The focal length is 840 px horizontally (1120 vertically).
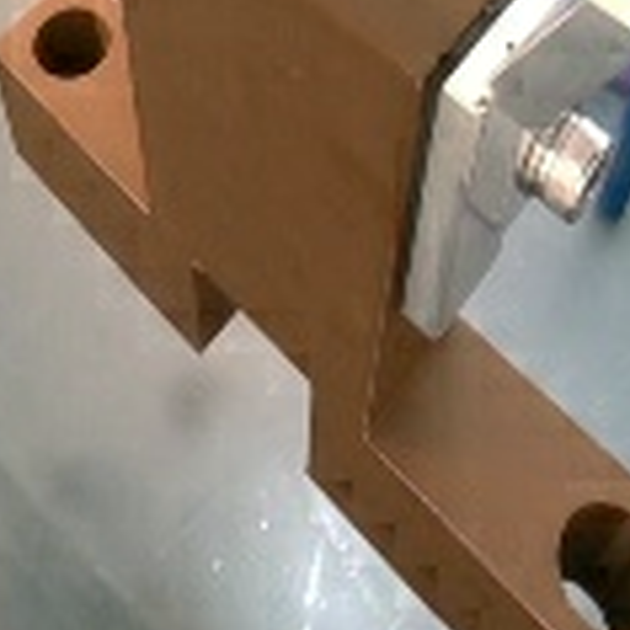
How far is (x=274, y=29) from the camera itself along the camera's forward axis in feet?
0.363

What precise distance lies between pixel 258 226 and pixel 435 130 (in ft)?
0.147

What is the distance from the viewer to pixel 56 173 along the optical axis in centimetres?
20.1

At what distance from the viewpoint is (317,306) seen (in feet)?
0.465

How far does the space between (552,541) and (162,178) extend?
0.087 metres

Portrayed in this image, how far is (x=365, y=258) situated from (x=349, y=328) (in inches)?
0.63

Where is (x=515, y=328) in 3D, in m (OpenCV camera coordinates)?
(0.103, 0.005, 0.441)

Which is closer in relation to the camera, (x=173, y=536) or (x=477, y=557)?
(x=477, y=557)

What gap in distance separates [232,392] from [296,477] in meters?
0.047

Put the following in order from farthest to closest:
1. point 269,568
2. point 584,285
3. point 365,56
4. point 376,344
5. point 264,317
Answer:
1. point 584,285
2. point 269,568
3. point 264,317
4. point 376,344
5. point 365,56

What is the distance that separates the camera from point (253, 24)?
11.4 cm

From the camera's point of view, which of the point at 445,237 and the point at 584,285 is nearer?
the point at 445,237

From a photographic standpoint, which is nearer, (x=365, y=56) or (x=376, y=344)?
(x=365, y=56)

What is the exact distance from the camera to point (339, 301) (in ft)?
0.445

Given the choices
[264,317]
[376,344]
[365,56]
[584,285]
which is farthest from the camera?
[584,285]

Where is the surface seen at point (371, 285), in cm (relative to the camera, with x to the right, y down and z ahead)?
(0.8, -0.3, 12.7)

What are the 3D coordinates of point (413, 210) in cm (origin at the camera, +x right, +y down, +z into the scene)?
(1.3, -1.1, 11.6)

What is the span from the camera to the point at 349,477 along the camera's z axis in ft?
0.549

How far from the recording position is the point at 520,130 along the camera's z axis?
10.5cm

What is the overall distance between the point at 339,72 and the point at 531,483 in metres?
0.074

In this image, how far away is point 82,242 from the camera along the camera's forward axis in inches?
17.66

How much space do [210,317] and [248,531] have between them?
21.3 centimetres

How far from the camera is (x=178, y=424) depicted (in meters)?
0.410
